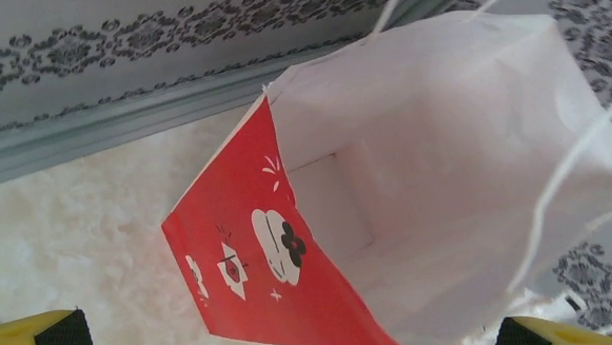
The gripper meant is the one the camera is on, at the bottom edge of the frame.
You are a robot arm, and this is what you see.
The approach-axis offset between the TCP and the paper bag at pixel [276, 243] is 3.6in.
The lateral move that lines the hand up with the paper bag at pixel [276, 243] is 0.3in to the left.
